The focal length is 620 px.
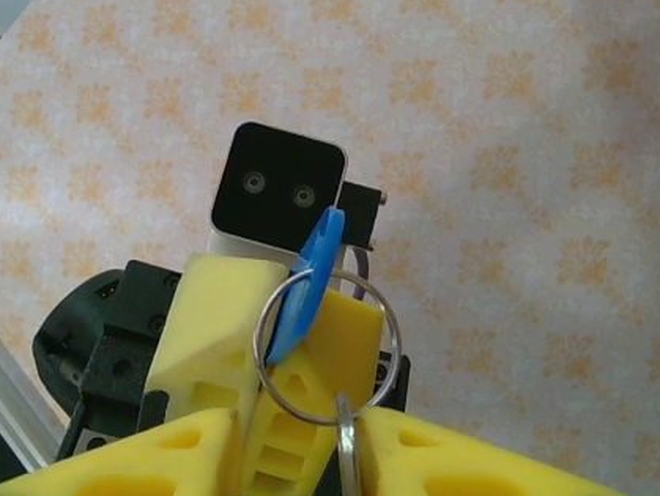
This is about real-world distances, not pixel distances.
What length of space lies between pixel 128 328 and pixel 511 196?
502 millimetres

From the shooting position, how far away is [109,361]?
189 millimetres

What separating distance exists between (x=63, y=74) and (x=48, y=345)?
560mm

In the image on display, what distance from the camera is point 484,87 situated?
24.30 inches

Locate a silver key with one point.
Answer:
(348, 477)

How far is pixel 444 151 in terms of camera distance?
63.2cm

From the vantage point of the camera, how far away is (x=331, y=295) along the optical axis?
0.435 ft

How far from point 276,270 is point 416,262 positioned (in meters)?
0.532

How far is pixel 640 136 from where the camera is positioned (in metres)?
0.592

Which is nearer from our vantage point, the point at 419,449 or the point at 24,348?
the point at 419,449

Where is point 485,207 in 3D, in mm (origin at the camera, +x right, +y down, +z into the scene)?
(157, -42, 629)

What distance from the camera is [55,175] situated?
734 mm

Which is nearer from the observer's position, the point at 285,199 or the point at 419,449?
the point at 419,449

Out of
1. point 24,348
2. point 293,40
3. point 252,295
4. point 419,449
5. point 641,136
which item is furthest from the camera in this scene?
point 24,348

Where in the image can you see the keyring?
(323,351)

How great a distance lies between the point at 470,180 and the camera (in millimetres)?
630

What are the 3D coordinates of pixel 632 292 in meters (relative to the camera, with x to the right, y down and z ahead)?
(0.290, 0.041, 0.608)

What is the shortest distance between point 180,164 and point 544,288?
413 mm

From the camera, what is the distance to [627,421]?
62.1cm
